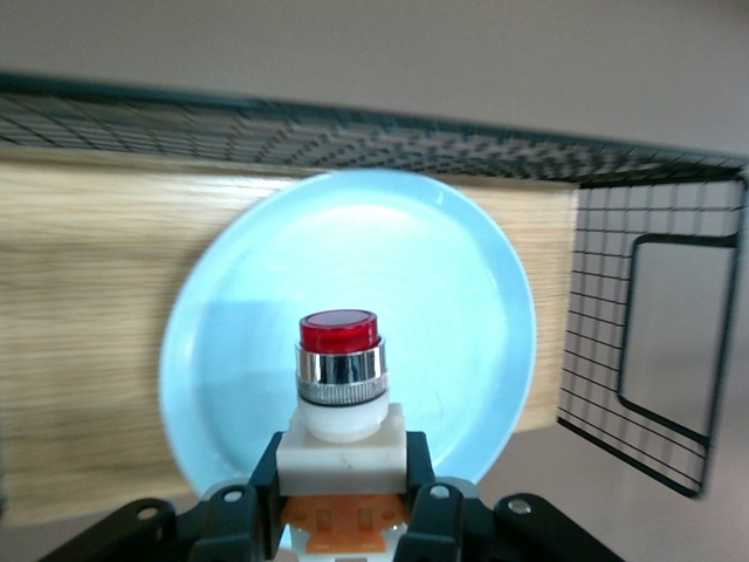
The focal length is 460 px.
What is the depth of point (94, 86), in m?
0.12
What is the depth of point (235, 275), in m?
0.23
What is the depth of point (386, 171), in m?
0.24
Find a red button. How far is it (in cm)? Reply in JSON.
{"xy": [344, 330], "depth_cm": 13.0}
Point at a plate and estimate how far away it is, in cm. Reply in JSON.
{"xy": [386, 242], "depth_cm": 25.6}
